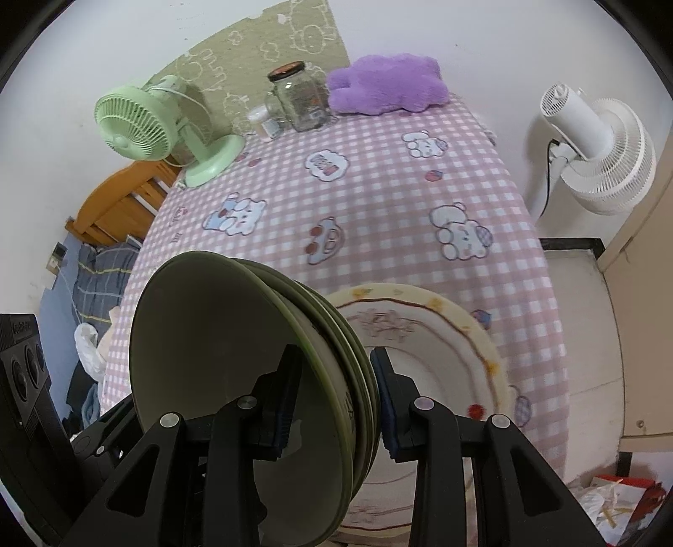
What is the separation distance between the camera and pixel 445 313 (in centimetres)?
17.7

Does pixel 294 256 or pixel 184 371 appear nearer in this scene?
pixel 184 371

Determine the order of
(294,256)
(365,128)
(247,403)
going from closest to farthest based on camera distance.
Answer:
(247,403) → (294,256) → (365,128)

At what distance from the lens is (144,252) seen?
0.450 m

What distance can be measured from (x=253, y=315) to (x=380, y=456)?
0.474 feet

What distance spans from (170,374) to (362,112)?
49.6cm

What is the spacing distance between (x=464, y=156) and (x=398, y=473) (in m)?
0.382

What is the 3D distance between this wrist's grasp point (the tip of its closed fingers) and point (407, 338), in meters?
0.081

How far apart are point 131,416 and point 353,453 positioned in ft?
0.422

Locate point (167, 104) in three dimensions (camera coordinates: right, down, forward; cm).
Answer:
(-32.7, -36.1, 33.0)

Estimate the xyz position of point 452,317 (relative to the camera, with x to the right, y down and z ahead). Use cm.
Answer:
(8.6, 2.1, 17.4)

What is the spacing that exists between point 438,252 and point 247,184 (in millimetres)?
343

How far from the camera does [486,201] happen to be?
0.260m

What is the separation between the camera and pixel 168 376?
0.384ft

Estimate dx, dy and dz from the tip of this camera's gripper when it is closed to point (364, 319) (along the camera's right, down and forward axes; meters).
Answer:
(0.022, -0.012, 0.069)

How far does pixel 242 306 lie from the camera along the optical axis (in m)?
0.121

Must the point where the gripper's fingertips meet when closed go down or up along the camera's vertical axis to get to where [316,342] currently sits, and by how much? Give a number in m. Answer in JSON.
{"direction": "up", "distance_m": 0.021}

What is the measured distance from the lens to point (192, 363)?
0.126 m

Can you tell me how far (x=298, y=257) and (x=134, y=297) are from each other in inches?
14.21

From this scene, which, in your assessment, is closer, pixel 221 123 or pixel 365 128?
pixel 365 128

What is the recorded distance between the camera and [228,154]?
18.74 inches

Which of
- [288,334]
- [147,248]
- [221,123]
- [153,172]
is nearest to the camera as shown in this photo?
[288,334]

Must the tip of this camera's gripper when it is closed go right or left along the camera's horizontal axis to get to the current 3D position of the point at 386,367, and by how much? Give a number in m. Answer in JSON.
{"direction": "right", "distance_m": 0.019}

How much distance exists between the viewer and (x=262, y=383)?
0.287 feet

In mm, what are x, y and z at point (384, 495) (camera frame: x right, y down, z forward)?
(37, 155, 145)

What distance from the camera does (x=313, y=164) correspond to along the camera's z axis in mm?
381

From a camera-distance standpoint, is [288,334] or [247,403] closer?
[247,403]
